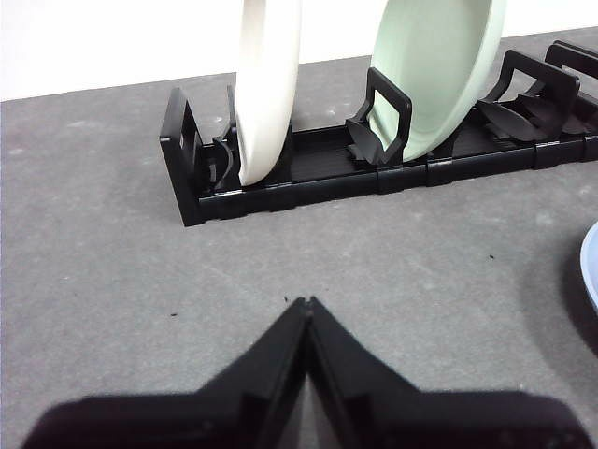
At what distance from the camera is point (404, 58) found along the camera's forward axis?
0.429 metres

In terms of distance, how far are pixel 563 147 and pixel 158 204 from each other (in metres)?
0.368

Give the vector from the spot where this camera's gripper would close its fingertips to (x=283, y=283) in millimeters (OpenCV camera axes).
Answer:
(-16, 10, 165)

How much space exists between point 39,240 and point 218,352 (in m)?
0.204

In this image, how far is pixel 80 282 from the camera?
0.997 feet

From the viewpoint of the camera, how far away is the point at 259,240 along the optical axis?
0.329 meters

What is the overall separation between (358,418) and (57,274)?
0.314 metres

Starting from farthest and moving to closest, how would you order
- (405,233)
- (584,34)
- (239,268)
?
(584,34)
(405,233)
(239,268)

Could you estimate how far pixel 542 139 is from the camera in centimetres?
38.3

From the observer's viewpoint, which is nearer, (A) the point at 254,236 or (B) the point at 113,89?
(A) the point at 254,236

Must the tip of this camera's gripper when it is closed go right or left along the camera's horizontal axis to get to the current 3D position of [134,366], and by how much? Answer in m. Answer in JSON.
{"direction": "left", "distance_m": 0.099}

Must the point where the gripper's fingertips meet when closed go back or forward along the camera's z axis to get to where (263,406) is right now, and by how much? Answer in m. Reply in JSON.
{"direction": "back", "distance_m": 0.054}

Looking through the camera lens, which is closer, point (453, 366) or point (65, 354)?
point (453, 366)

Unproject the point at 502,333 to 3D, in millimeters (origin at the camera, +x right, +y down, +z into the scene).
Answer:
(112, 62, 244)

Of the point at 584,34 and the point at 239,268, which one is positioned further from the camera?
the point at 584,34

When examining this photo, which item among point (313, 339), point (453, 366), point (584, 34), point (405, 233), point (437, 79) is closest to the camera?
point (313, 339)

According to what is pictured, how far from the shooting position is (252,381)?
0.269 feet

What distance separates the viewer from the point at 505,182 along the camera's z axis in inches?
14.66

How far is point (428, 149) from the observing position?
33.7 centimetres

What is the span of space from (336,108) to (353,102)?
0.091 feet

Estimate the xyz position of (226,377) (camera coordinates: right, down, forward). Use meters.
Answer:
(-0.016, 0.030, 0.084)

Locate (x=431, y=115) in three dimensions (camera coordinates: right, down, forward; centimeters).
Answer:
(10.7, -9.4, 36.5)

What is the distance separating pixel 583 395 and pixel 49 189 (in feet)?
1.502

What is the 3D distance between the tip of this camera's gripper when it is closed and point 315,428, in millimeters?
110

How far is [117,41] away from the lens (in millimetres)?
658

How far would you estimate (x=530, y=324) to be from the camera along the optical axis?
0.249m

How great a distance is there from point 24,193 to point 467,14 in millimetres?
433
